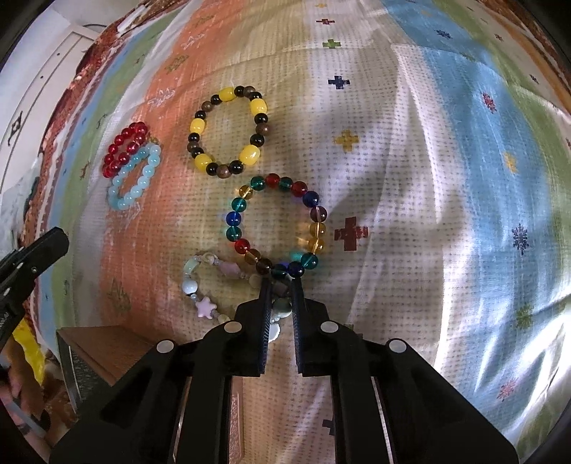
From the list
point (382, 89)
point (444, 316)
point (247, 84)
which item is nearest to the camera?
point (444, 316)

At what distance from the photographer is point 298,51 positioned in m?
0.147

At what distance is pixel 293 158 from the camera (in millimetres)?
132

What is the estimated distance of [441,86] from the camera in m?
0.110

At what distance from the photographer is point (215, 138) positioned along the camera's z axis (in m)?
0.152

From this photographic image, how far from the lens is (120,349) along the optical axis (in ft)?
0.336

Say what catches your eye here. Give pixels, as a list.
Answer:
- multicoloured bracelet (278, 225)

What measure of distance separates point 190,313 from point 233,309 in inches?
1.30

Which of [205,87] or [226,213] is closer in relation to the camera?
[226,213]

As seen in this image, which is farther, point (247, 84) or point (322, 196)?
point (247, 84)

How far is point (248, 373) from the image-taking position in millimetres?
63

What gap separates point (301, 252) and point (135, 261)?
0.451 ft

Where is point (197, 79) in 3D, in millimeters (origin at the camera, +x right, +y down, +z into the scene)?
(-91, -162, 174)

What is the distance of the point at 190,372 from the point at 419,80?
227mm

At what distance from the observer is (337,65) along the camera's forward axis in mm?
135

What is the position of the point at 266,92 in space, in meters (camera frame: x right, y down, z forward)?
(-0.014, -0.111, 0.147)

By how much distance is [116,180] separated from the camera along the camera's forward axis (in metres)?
0.175

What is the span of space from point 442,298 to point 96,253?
0.297m
